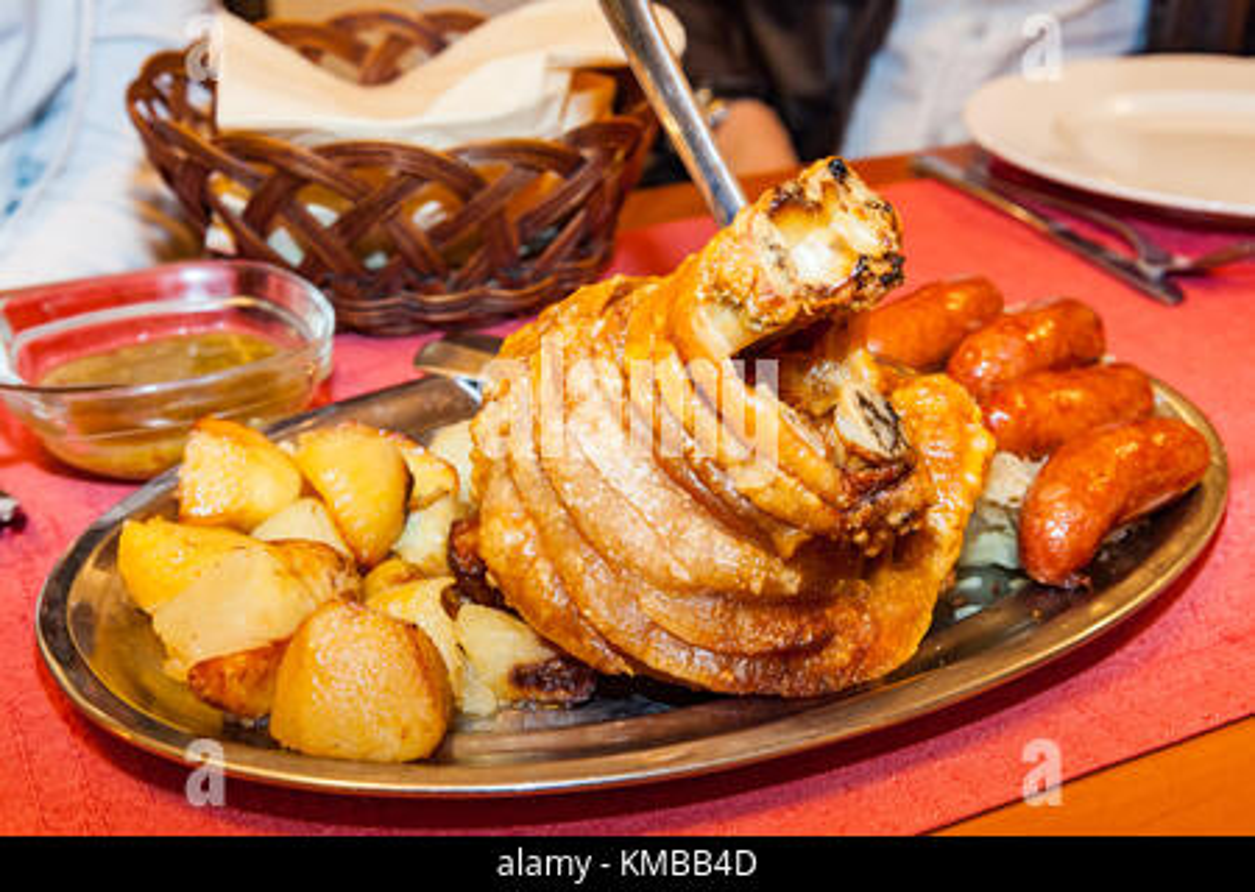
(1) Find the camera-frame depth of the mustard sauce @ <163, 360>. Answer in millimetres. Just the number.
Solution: 719
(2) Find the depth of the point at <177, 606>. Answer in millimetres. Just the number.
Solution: 562
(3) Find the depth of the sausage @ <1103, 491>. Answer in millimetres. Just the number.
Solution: 590
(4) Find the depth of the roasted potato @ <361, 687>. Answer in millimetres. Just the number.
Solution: 521
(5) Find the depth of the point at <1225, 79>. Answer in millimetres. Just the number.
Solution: 1038
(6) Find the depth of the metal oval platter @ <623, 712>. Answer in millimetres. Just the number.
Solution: 550
